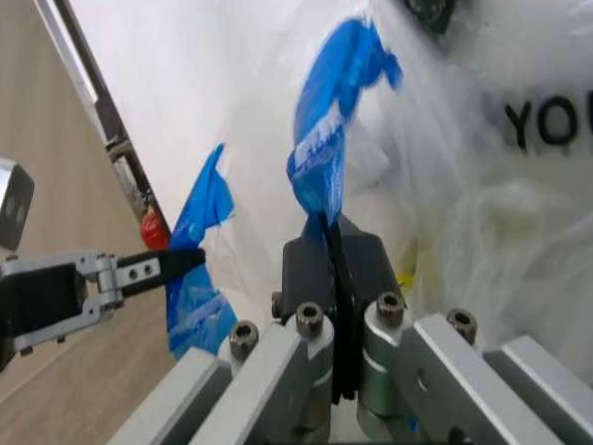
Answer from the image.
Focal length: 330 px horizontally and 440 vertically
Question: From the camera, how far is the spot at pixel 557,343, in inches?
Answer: 11.8 in.

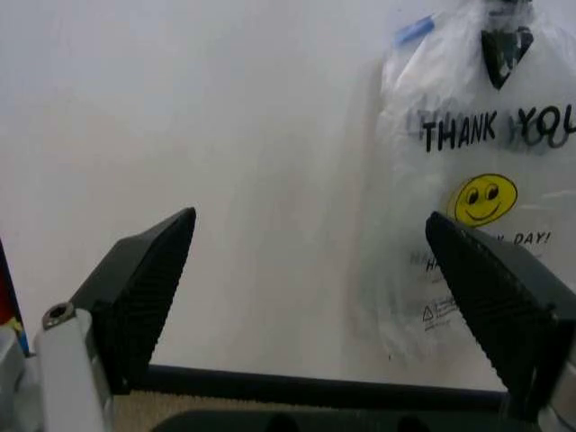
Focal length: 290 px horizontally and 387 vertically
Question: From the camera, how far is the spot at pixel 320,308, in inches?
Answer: 21.5 in.

